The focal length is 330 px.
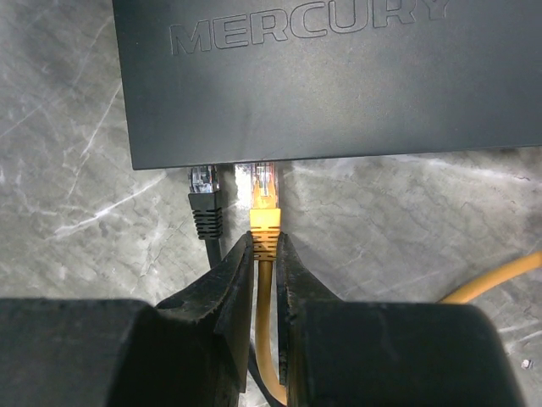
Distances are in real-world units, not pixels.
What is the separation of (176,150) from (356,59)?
0.078 m

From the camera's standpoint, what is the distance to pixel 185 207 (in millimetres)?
169

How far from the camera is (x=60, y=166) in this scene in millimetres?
180

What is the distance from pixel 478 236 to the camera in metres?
0.143

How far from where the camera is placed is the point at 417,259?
0.491ft

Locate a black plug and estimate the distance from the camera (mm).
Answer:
(203, 182), 149 mm

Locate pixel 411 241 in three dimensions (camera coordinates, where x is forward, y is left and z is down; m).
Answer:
(0.149, -0.060, 0.018)

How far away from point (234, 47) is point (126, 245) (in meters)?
0.118

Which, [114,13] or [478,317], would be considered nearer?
[478,317]

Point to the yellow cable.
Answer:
(262,339)

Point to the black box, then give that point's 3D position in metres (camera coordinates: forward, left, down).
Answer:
(339, 76), at (0.120, -0.022, -0.045)

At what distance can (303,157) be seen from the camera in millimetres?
127

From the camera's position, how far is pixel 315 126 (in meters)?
0.125

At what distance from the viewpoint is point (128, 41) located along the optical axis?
0.134m

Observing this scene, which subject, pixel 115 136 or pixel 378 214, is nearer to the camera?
pixel 378 214

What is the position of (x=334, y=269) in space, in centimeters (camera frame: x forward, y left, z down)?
(15.8, -2.7, 3.2)

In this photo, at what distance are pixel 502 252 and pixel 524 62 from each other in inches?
3.03

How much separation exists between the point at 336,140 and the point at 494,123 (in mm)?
53

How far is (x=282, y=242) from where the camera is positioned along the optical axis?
0.431ft

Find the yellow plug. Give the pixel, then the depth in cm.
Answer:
[264,191], 14.4 cm

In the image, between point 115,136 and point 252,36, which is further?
point 115,136
